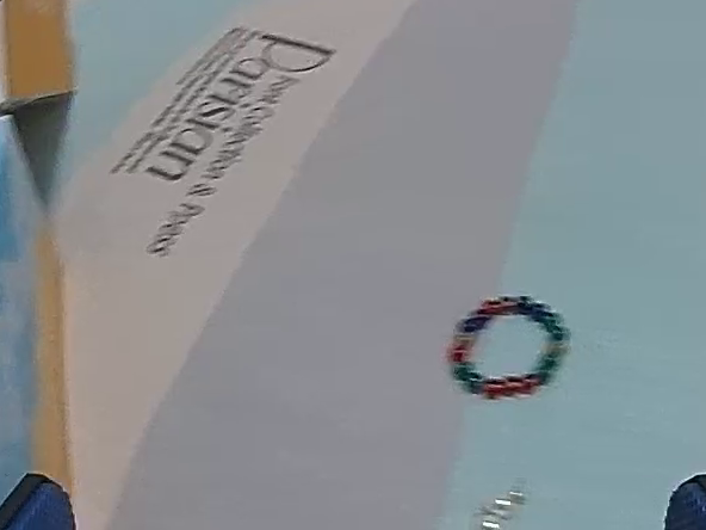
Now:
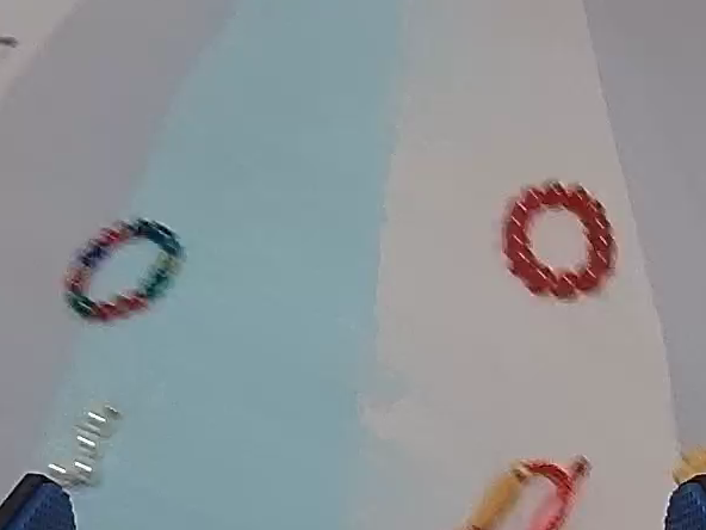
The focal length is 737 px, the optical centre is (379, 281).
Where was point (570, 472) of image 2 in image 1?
out of view
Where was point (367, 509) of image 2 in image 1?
out of view
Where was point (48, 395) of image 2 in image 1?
[440, 469]
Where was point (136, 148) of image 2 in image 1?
[499, 213]
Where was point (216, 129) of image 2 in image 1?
[578, 210]
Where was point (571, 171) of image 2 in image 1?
out of view
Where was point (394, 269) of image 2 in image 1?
out of view
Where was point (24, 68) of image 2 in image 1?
[349, 85]
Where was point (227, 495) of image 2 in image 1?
out of view
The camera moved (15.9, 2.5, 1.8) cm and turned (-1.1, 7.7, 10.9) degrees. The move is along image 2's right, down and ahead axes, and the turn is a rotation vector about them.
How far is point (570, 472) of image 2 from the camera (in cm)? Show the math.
Match in image 1: out of view, so can't triangulate
Depth ≈ 30.6 cm
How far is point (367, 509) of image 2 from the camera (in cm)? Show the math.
Match in image 1: out of view, so can't triangulate
Depth ≈ 29.6 cm
